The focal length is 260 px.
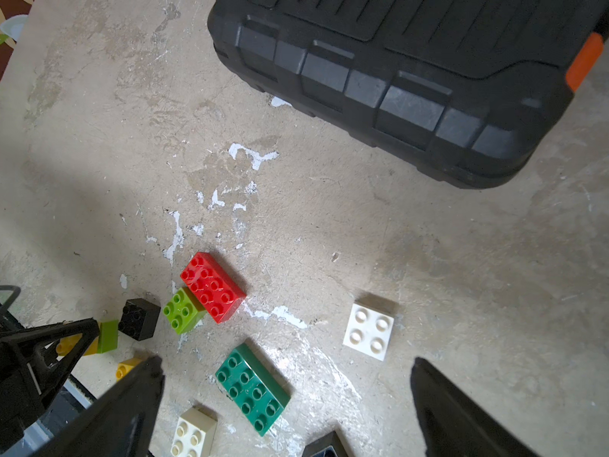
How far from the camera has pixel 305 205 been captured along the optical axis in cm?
25.5

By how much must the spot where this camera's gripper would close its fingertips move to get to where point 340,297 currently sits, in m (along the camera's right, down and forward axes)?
(0.040, 0.007, 0.141)

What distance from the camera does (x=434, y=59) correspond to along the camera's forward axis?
0.550 ft

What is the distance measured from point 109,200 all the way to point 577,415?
0.48m

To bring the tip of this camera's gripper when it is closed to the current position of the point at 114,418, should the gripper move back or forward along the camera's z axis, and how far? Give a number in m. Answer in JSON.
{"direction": "back", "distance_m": 0.028}

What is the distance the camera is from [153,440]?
0.26 m

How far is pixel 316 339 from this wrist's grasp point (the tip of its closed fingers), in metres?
0.15

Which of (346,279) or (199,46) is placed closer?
(346,279)

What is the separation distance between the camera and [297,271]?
24.7cm

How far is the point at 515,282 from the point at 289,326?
0.18 metres

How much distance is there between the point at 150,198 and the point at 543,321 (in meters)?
0.39

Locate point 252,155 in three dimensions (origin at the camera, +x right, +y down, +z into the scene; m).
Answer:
(-0.058, -0.074, 0.276)

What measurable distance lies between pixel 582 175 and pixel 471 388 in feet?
0.55

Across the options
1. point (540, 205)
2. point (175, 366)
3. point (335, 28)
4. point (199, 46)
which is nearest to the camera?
point (335, 28)

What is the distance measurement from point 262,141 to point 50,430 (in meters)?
0.41

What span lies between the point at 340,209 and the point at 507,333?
0.499 feet

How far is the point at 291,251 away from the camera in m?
0.25

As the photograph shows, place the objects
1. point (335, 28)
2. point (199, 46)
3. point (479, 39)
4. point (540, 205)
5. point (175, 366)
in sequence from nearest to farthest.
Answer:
point (479, 39) → point (335, 28) → point (540, 205) → point (175, 366) → point (199, 46)

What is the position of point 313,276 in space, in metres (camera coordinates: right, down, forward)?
(0.007, 0.042, 0.243)

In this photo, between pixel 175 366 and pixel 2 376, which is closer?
pixel 2 376

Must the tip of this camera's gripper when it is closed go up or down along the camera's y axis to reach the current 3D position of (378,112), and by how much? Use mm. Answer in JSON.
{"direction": "up", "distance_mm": 125}

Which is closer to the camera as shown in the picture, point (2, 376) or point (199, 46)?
point (2, 376)

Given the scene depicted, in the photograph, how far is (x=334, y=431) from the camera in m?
0.22

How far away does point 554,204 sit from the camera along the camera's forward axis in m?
0.21

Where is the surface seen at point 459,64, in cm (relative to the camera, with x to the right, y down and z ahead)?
(9.2, -9.2, 16.4)

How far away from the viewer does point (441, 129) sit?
0.17m

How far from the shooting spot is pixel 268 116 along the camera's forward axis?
27.9 centimetres
